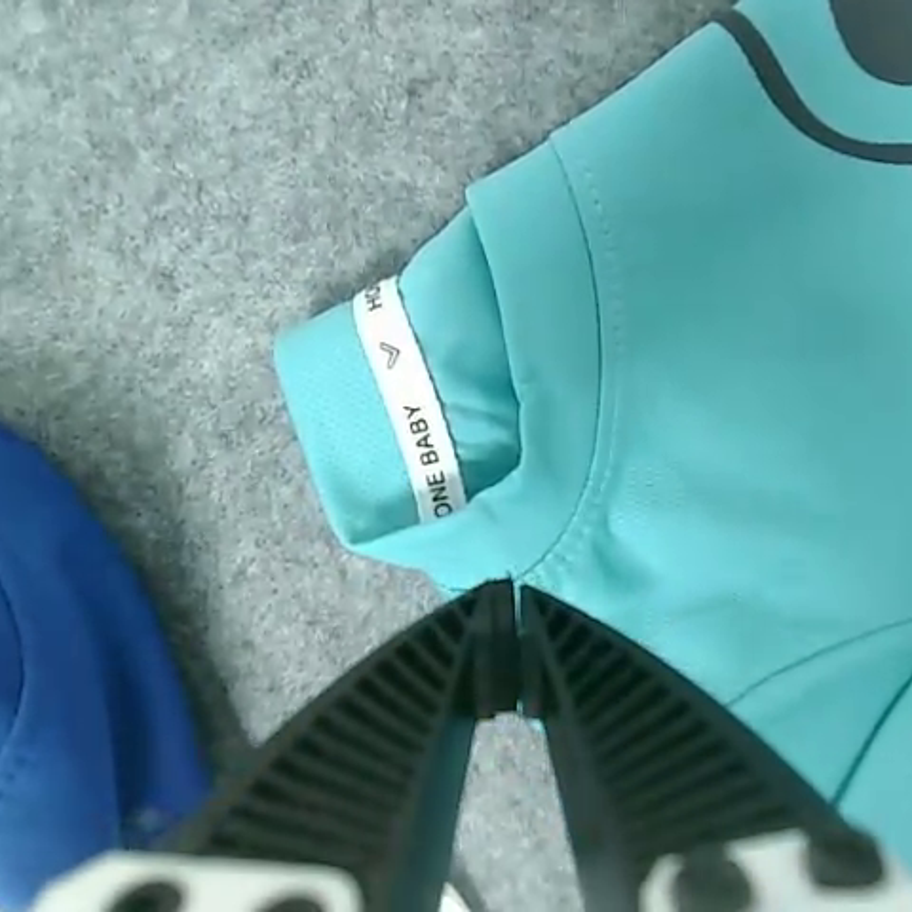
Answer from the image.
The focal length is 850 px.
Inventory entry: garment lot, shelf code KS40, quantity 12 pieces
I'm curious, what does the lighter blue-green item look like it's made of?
Smooth fabric
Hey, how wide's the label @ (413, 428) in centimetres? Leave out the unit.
1.0
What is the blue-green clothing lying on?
The blue-green clothing is lying on a speckled grey, felt-like surface.
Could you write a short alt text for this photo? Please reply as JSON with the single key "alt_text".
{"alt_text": "Black gripper fingers over a teal garment with a white printed band, beside a blue item on a grey surface"}
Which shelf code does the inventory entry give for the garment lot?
KS40
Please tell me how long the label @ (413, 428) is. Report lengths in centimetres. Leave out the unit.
4.9
